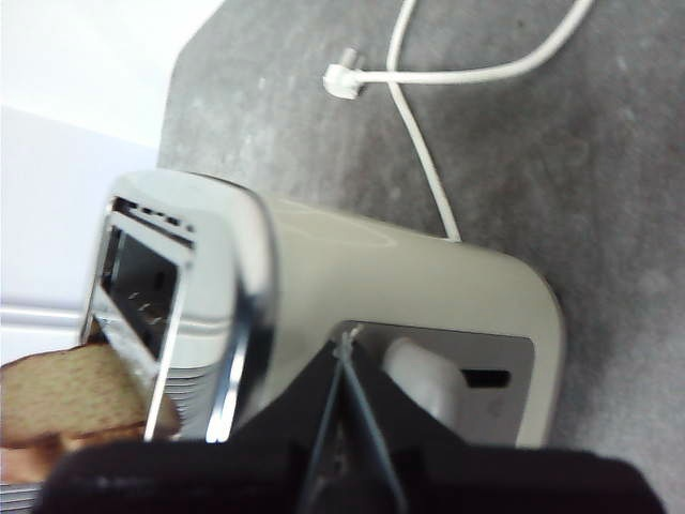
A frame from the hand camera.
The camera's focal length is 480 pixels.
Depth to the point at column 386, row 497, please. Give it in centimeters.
Approx. 7.7 cm

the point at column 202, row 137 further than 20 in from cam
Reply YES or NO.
YES

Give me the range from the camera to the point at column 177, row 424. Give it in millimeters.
Approx. 156 mm

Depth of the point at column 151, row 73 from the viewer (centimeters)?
Approx. 94.8 cm

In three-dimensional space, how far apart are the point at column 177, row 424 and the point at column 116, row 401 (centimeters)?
Approx. 7.1 cm

